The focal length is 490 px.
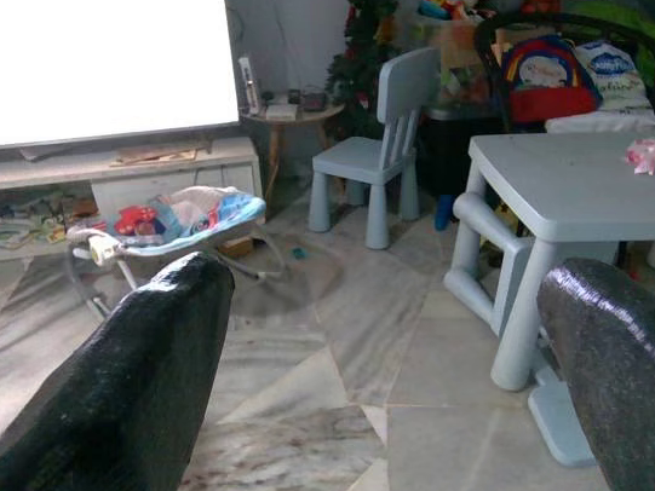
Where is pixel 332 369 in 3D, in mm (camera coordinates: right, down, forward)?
(12, 303, 1208)

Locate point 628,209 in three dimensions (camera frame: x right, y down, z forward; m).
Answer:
(0.594, -0.070, 0.952)

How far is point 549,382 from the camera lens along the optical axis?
1.104m

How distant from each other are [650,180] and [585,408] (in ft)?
3.940

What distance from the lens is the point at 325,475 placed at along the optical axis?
0.975 meters

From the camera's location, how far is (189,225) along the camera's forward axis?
1484 millimetres

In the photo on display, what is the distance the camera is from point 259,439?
104.9 cm

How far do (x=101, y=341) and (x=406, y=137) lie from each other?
5.354 feet

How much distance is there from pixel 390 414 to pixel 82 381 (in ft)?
3.606

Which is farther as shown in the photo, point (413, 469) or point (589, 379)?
point (413, 469)

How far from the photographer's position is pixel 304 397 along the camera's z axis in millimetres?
1139

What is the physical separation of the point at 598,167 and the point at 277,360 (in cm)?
89.6

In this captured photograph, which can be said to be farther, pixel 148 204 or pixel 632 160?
pixel 148 204

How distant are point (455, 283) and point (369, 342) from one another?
1.011ft

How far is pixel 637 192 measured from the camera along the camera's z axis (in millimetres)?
1013

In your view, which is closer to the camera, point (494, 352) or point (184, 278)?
point (184, 278)

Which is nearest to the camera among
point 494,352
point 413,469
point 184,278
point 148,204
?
point 184,278

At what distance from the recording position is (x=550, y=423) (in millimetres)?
1015

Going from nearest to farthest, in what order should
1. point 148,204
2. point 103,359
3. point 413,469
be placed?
point 103,359 < point 413,469 < point 148,204

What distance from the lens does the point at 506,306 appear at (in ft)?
3.818

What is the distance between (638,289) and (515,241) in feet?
3.613

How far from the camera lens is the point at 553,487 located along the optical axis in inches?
36.56

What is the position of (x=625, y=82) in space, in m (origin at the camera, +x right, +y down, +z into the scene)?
(0.907, -0.496, 1.473)
